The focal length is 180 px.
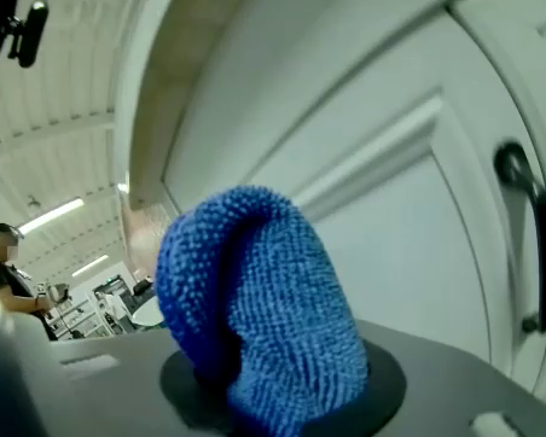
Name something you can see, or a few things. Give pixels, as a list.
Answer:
- blue microfiber cloth [261, 313]

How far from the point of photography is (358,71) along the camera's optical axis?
2.70 inches

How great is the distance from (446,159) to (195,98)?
0.602 feet

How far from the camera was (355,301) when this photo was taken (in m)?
0.13

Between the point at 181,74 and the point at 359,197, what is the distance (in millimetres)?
154

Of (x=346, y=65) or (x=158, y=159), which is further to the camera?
(x=158, y=159)

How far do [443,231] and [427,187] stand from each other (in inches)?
1.05

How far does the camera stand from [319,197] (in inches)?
4.33

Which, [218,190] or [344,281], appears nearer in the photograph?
[344,281]

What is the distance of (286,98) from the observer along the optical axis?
0.10 metres

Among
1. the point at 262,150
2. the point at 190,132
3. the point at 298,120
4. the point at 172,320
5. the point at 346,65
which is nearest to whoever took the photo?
the point at 172,320

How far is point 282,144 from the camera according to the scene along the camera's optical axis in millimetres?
109

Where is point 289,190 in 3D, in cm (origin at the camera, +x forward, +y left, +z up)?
(12.0, -1.1, 1.9)

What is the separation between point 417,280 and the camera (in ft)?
0.30

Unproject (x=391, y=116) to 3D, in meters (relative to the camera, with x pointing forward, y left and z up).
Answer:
(0.070, -0.056, 0.049)

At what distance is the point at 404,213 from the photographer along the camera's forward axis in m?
0.09

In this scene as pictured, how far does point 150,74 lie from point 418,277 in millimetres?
223

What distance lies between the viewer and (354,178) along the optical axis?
9.4 centimetres
